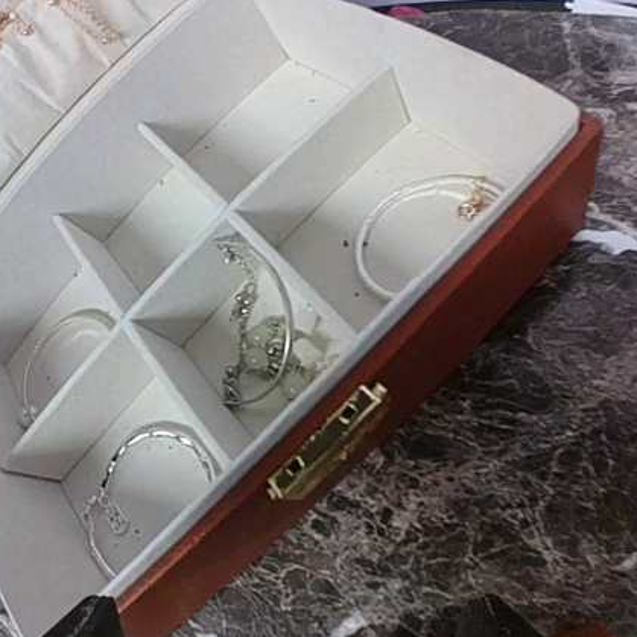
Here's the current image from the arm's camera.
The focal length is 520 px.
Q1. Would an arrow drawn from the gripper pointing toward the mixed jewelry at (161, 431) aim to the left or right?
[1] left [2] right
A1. [1] left

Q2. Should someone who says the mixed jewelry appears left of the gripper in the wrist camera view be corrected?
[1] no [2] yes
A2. [1] no

